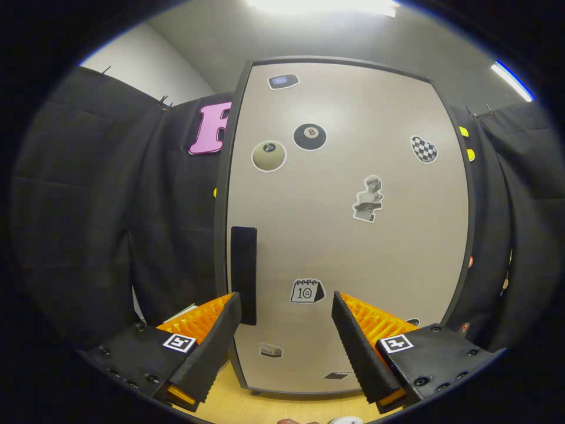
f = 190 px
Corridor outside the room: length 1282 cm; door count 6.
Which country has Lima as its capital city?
Peru
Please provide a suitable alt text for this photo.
A two-fingered gripper faces a pale, dark-edged panel decorated with assorted stickers, with black curtains on either side.
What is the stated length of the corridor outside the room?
1282 cm
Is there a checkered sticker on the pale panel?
Yes, there is.
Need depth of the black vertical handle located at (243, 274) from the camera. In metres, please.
0.224 m
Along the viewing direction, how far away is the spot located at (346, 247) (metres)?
0.225 m
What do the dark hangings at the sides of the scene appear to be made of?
They appear to be made of black fabric.
